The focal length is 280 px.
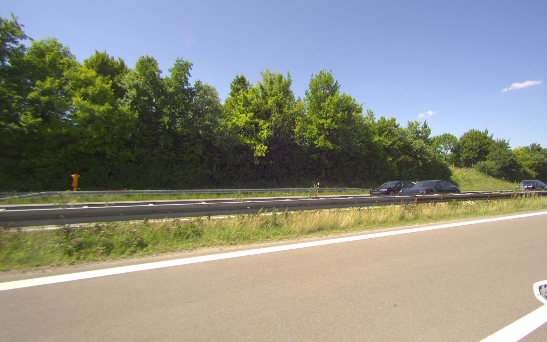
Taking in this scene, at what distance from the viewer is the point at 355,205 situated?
32.5ft

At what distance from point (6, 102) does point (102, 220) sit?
75.4 ft

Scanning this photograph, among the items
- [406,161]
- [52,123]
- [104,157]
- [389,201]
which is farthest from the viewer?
[406,161]

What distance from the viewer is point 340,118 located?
35314 millimetres

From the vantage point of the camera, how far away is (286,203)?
26.7 feet

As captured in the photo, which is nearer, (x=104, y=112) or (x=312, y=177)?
(x=104, y=112)

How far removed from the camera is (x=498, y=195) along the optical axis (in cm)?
1436

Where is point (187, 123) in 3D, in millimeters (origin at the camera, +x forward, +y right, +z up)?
(28168, -8839, 4797)

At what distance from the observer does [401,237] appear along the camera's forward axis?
21.7ft

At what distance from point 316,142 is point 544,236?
30602 mm

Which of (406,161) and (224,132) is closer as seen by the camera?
(224,132)

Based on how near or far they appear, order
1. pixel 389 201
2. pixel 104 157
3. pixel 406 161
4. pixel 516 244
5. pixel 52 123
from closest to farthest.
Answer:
pixel 516 244 → pixel 389 201 → pixel 52 123 → pixel 104 157 → pixel 406 161

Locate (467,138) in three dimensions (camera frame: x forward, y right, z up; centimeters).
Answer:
(6726, 4593, 794)

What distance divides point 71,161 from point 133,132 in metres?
5.53

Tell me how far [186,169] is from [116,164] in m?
6.32

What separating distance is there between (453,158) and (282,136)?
5714cm

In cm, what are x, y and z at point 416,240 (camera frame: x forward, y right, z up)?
(629, 315, -146)

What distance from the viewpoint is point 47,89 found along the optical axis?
2270cm

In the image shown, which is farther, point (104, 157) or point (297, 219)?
point (104, 157)

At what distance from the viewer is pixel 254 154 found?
31378mm

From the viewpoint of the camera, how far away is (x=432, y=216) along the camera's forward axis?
9873 mm

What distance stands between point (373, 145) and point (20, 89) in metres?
39.0

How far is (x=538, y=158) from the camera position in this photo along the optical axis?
71.7 m
